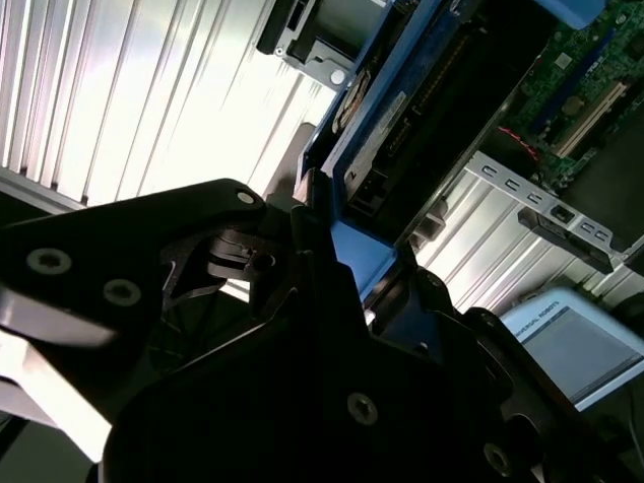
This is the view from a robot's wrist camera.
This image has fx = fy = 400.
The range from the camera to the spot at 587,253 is 34.6 cm.
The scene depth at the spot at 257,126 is 46.2 cm.
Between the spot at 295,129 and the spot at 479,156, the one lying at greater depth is the spot at 295,129.
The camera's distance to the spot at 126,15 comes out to 41.1 cm.
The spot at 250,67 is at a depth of 43.0 cm.
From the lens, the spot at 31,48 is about 43.3 cm away.
